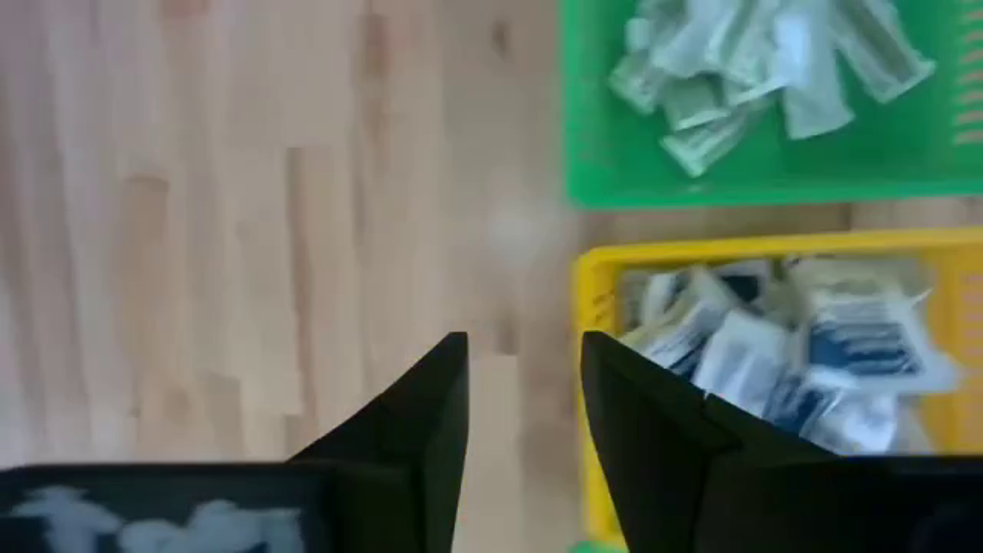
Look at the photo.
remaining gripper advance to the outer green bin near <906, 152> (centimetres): 10.0
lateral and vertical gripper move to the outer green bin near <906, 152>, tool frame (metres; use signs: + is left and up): -0.152, 0.032
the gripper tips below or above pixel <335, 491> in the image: above
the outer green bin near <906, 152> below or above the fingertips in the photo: above
